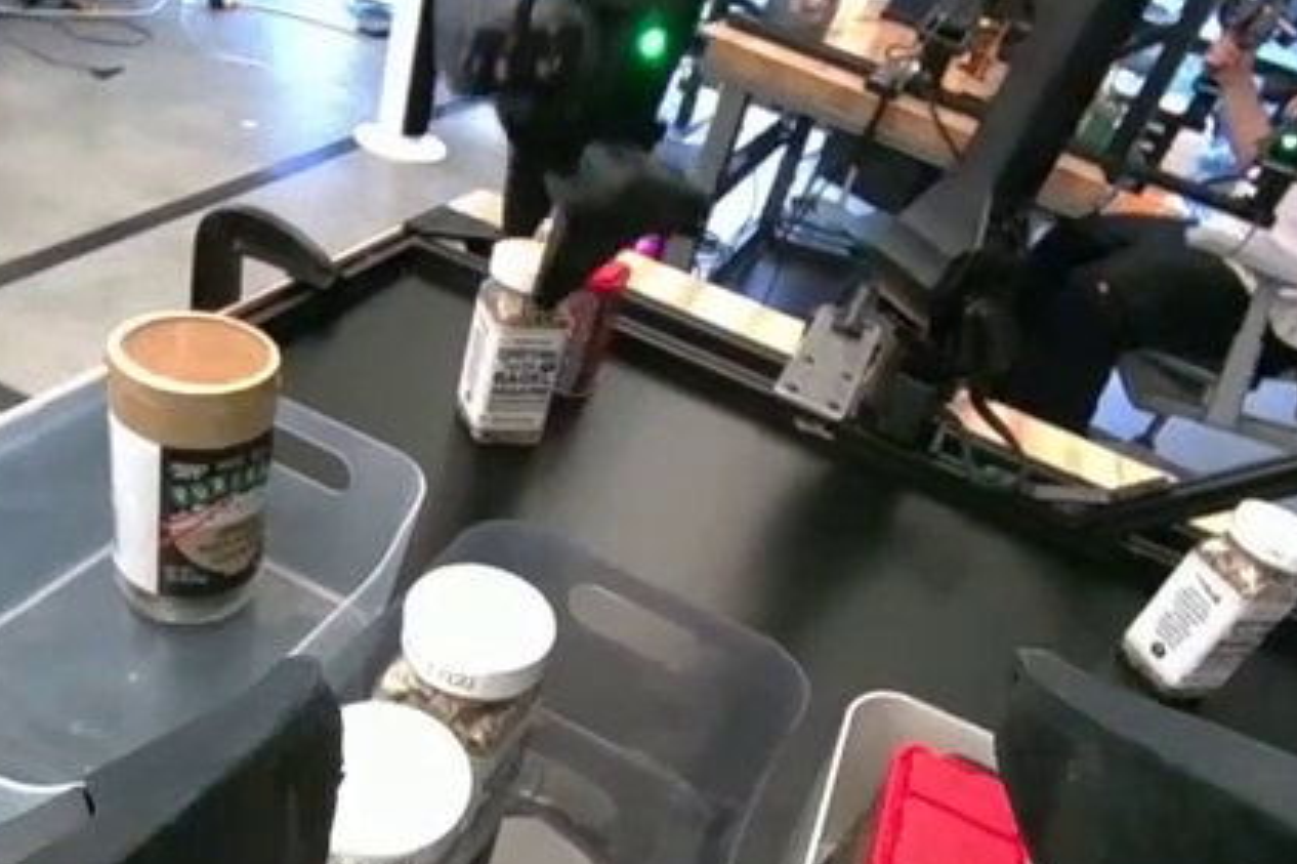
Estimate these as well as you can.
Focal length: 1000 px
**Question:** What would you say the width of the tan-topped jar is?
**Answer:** 2.3 in

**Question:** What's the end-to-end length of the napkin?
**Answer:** Napkin not found

